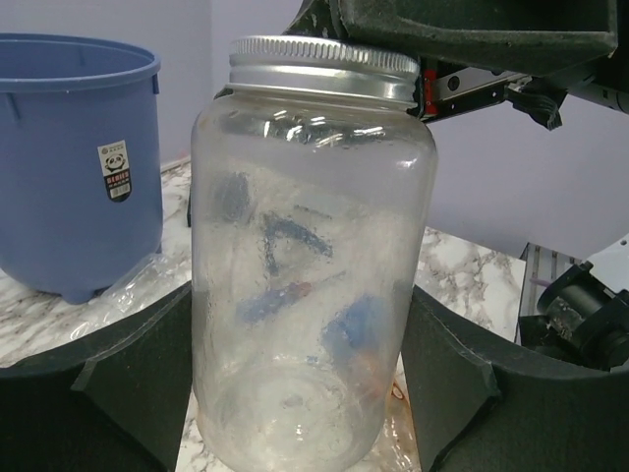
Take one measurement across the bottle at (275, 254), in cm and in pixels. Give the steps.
True size ≈ 6.7 cm
Edges: (193, 254), (418, 254)
Size in pixels = 418 - 193 = 225 px
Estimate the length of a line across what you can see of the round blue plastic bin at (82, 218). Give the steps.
True size ≈ 34.6 cm
Edges: (81, 38), (81, 302)
Size in pixels = 302 - 38 = 264 px
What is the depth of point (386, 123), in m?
0.10
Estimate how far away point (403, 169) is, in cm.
9.9
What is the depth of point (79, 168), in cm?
39.0
